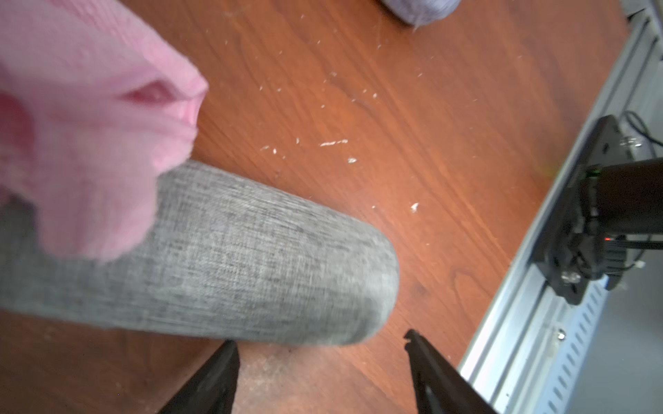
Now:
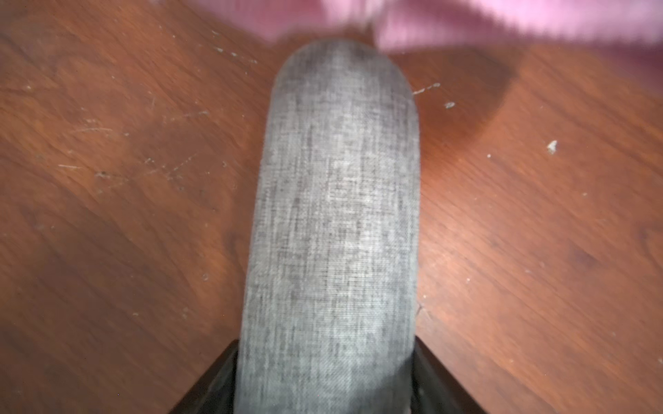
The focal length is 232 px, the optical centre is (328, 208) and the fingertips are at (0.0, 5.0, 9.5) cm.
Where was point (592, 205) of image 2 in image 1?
[430, 252]
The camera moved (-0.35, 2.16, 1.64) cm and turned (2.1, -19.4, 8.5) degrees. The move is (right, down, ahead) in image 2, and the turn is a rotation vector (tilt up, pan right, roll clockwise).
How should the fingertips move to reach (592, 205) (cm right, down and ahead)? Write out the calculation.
Same point in image 1: (430, 252)
Lens distortion: small, but non-square pixels can throw off triangulation
Estimated depth ≈ 11.6 cm
Right of the camera = (x − centre x) × depth / focal length = (592 − 328) × 11.6 / 232 = 13.2 cm
Down from the camera = (y − centre y) × depth / focal length = (205 − 208) × 11.6 / 232 = -0.1 cm
Offset = (right, down, depth) − fingertips = (13.2, -0.1, 11.6) − (0.0, 5.0, 9.5) = (13.2, -5.1, 2.1) cm
Between the fingers? no
